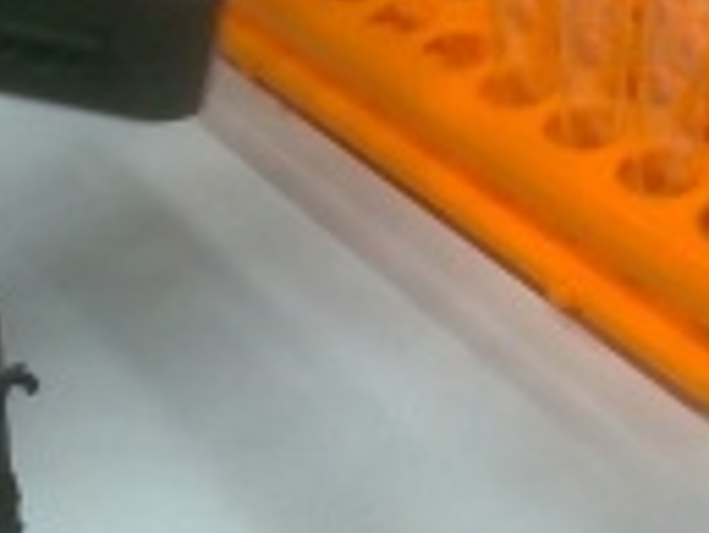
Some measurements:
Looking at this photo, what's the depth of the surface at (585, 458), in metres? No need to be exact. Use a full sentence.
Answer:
The distance between the lens and the surface at (585, 458) is 0.26 m.
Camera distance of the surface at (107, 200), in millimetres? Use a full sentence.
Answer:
The z-distance from the camera to the surface at (107, 200) is 353 mm.
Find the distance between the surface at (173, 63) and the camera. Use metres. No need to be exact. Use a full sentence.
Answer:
Seen from the camera, the surface at (173, 63) lies at a depth of 0.19 m.
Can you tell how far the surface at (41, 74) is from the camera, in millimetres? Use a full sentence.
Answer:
From the lens, the surface at (41, 74) is about 191 mm away.
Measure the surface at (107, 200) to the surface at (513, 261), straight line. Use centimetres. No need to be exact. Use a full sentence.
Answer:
The actual distance between the surface at (107, 200) and the surface at (513, 261) is close to 13 cm.
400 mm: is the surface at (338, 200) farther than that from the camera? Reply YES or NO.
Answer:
NO
